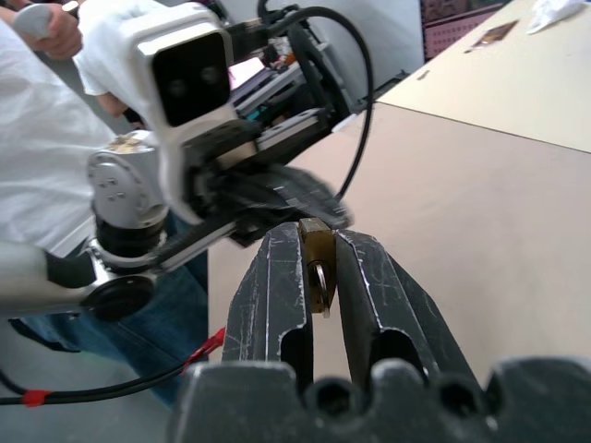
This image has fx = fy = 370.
When you look at this picture and think about how far things are from the camera, which would you say is nearer, pixel (342, 261) or pixel (266, 193)?
(1) pixel (266, 193)
(2) pixel (342, 261)
-> 2
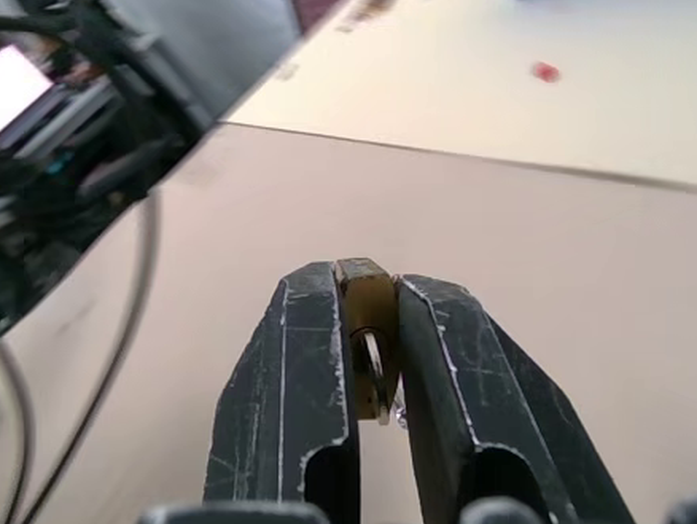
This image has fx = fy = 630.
When you look at this picture and think about how far things are from the camera, which would you say is nearer, pixel (354, 13) or pixel (573, 203)?
(1) pixel (354, 13)
(2) pixel (573, 203)
-> 2
